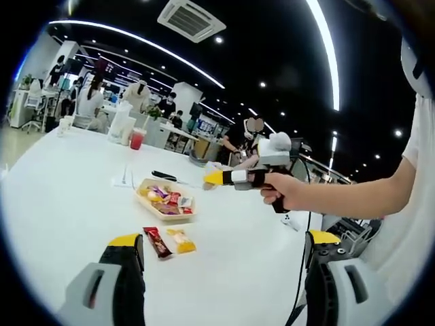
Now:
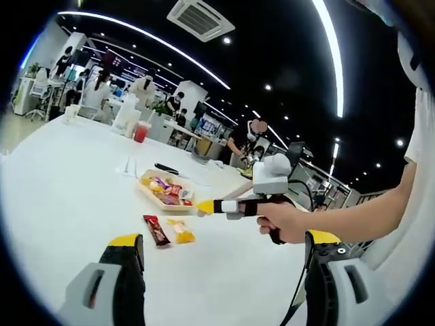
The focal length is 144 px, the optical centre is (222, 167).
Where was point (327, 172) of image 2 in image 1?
[327, 166]
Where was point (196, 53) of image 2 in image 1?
[189, 54]
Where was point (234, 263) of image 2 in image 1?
[236, 269]
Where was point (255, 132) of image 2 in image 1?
[252, 130]
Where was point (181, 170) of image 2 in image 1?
[179, 176]
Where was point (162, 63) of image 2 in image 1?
[155, 66]
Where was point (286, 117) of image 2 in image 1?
[282, 113]
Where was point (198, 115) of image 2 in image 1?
[194, 116]
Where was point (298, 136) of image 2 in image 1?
[295, 131]
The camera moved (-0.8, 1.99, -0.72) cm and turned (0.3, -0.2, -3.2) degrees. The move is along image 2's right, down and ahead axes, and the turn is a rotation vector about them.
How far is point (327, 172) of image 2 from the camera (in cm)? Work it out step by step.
In image 1: (327, 166)
Lens distortion: too large to triangulate
Estimated depth ≈ 502.6 cm
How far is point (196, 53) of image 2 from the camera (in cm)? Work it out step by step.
In image 1: (189, 54)
Lens distortion: too large to triangulate
Estimated depth ≈ 304.4 cm
